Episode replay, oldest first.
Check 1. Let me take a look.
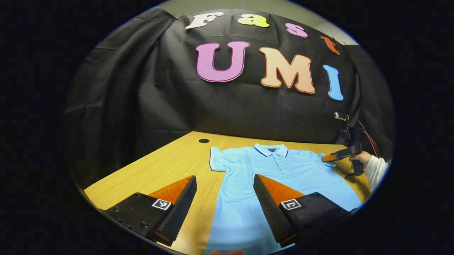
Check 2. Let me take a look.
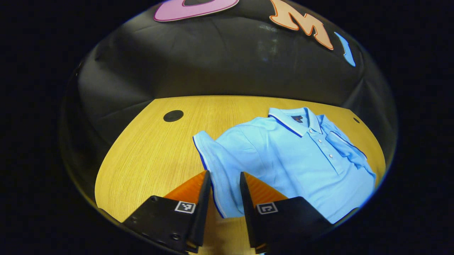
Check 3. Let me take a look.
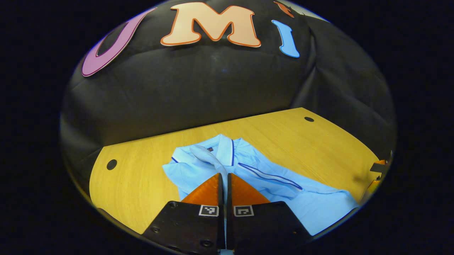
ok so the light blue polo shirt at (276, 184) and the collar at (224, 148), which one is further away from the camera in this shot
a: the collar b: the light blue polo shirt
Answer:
a
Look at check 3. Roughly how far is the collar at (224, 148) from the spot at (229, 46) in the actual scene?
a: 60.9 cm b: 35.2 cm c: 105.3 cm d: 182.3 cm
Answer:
b
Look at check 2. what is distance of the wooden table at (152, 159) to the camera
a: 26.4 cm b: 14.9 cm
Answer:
b
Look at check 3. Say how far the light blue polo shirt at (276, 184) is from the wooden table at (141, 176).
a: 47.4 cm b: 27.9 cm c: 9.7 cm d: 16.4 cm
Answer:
b
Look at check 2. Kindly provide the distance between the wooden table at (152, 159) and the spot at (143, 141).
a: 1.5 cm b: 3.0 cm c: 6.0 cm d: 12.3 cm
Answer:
c
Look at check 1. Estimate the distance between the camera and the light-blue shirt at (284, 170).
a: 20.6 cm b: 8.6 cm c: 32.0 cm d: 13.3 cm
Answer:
c
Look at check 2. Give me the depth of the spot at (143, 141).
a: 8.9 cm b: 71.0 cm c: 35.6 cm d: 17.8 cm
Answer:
d
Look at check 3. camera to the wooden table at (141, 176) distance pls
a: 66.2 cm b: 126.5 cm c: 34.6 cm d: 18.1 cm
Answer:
d
